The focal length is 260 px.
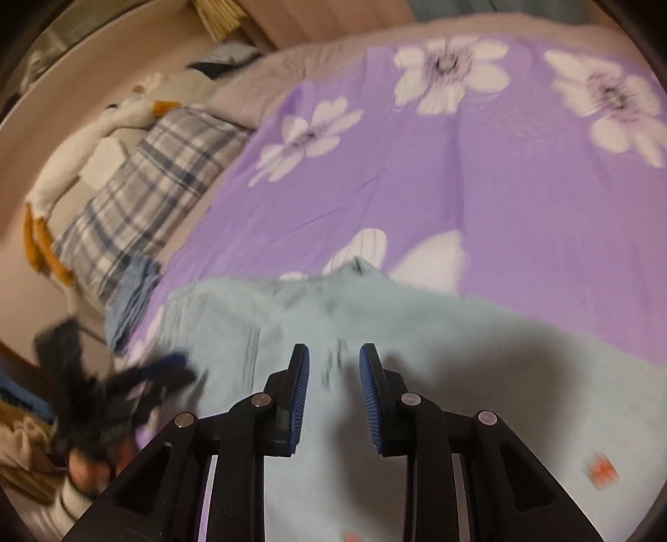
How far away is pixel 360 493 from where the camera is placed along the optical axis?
11.4 cm

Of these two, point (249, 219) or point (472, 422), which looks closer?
point (472, 422)

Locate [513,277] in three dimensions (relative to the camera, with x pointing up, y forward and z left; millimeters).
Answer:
(6, 139, -119)

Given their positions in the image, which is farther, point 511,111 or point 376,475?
point 511,111

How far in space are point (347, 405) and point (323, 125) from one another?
0.520 metres

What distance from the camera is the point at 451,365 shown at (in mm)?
118

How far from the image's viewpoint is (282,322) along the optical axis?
7.71 inches

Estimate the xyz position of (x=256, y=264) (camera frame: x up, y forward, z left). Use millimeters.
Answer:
(26, 298, 91)

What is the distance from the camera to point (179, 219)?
609 mm

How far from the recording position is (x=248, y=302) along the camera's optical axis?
0.727ft

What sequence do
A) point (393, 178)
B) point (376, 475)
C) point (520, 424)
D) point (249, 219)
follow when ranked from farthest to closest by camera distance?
point (249, 219), point (393, 178), point (376, 475), point (520, 424)

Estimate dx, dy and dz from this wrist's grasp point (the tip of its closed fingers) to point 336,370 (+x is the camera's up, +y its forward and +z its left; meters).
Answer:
(-0.018, 0.030, -0.001)

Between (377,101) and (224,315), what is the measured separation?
45.7 centimetres

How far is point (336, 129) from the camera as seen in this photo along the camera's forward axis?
423mm

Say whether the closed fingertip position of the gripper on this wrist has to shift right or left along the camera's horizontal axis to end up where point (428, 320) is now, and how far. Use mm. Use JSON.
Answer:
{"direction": "right", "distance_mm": 56}

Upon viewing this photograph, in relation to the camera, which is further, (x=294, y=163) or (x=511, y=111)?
(x=294, y=163)

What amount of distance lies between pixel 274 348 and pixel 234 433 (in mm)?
125

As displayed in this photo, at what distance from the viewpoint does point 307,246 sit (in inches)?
10.49

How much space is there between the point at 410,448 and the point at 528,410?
0.077 metres

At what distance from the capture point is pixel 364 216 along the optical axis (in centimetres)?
24.7

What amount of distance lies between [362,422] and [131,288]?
56.9cm

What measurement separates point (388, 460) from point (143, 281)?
57.4 cm

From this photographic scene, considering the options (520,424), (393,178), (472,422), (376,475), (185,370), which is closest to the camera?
(472,422)

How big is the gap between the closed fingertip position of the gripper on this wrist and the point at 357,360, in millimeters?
31

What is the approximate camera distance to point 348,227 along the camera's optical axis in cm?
25.0

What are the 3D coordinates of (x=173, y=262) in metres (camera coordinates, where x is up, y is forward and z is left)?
(0.051, 0.469, 0.338)

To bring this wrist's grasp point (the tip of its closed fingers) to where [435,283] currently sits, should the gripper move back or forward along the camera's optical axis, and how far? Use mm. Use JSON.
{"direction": "forward", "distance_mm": 37}
